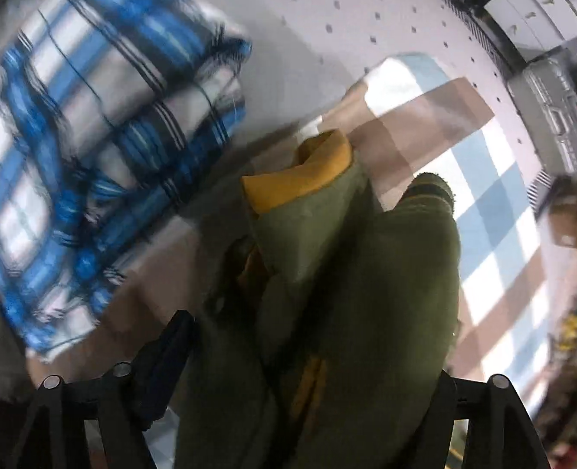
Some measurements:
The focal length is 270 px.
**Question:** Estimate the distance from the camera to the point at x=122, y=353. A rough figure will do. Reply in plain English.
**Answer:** The distance from the camera to the point at x=122, y=353 is 18 centimetres.

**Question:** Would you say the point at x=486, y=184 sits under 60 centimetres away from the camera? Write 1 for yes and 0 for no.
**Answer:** 1

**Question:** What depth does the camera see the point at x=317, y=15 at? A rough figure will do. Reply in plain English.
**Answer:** In camera coordinates, the point at x=317, y=15 has a depth of 21 centimetres.

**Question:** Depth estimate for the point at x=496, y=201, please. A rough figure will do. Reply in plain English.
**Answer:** Measured from the camera, the point at x=496, y=201 is 23 centimetres away.

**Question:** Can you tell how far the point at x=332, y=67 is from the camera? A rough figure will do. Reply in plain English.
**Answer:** Along the camera's viewing axis, the point at x=332, y=67 is 21 centimetres out.

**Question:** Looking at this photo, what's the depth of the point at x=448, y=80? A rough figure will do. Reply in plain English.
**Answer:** The distance from the camera to the point at x=448, y=80 is 22 centimetres.

